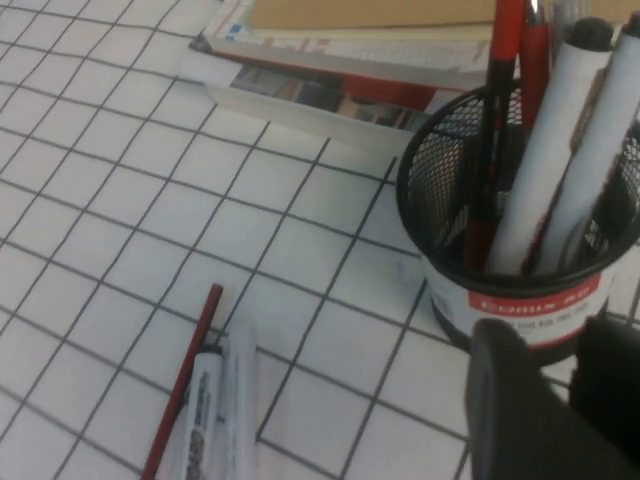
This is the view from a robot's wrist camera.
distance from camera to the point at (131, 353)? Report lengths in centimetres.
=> 36.0 cm.
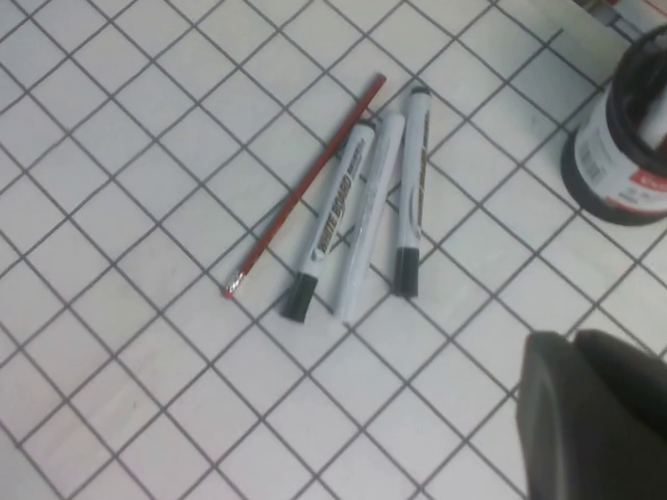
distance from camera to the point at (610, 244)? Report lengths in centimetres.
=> 40.7 cm.
